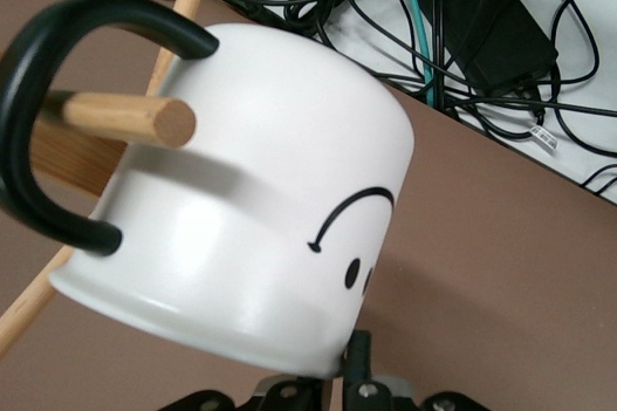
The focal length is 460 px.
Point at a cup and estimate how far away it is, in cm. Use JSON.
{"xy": [230, 244], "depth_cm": 10.1}
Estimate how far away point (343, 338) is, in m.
0.125
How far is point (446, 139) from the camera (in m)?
0.454
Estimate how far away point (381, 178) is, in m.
0.127
